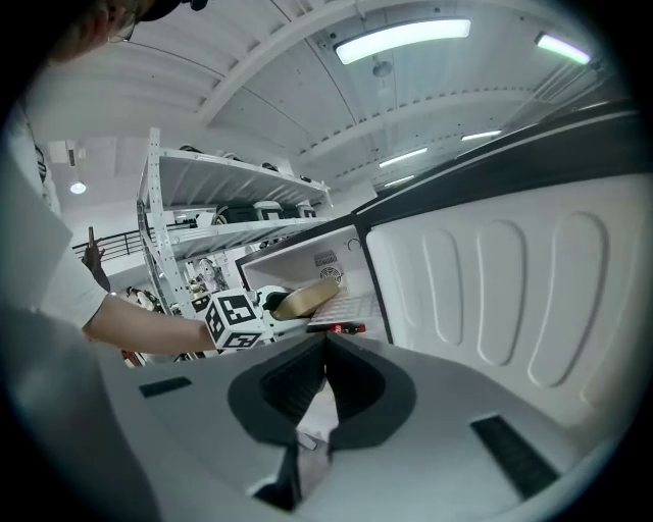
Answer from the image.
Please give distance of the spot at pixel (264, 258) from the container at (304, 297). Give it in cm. Best guess: 16.6 cm.
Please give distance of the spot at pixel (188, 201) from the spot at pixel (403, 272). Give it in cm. Best guess: 144.7 cm.
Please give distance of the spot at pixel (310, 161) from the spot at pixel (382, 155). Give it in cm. Best guess: 215.4 cm.
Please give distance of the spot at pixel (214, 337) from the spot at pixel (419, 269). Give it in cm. Best guess: 31.4 cm.
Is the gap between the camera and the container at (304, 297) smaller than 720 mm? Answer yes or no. yes
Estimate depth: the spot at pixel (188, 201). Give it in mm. About 915 mm from the camera.
